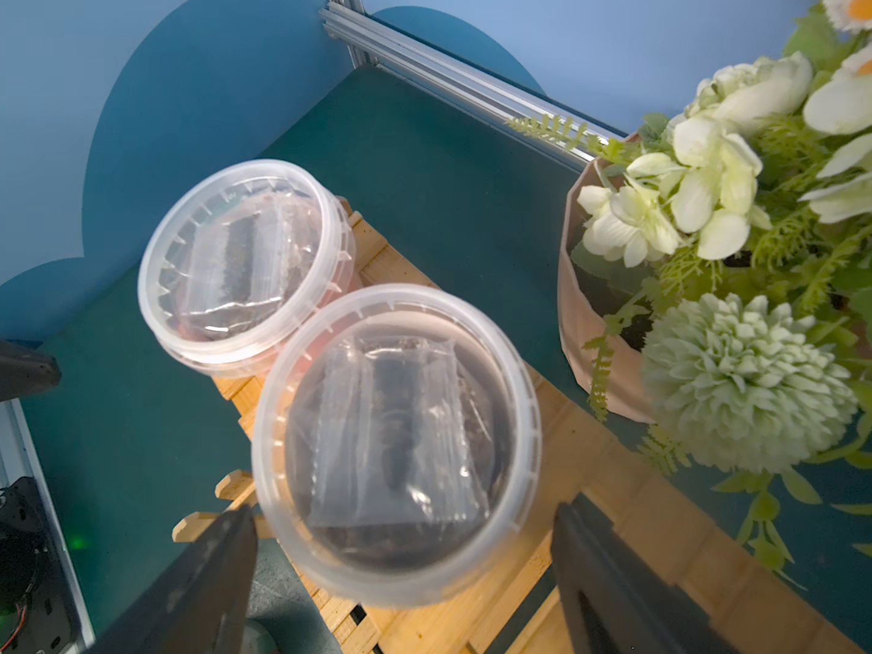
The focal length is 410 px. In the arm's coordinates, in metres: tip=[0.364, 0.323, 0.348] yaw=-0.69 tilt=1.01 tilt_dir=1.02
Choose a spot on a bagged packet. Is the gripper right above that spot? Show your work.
Bagged packet: pixel (393, 433)
Where the gripper would land: (399, 535)
Offset right in the image ~ 0.000 m
Offset up in the image ~ 0.020 m
Image right, in the arm's axes = (cos(yaw), sin(yaw)) = (cos(-0.69), sin(-0.69)) = (0.771, -0.637)
Image up, in the arm's axes = (-sin(yaw), cos(yaw)) = (0.637, 0.771)
Move = offset right * image right + offset up * image up = 0.000 * (0.771, -0.637) + 0.020 * (0.637, 0.771) = (0.013, 0.015) m
New position = tip + move = (0.364, 0.323) + (0.013, 0.015) = (0.377, 0.338) m
Length of the move = sqrt(0.013**2 + 0.015**2) = 0.01985 m
Lined up (within 0.02 m)? 0.01985 < 0.02, so yes
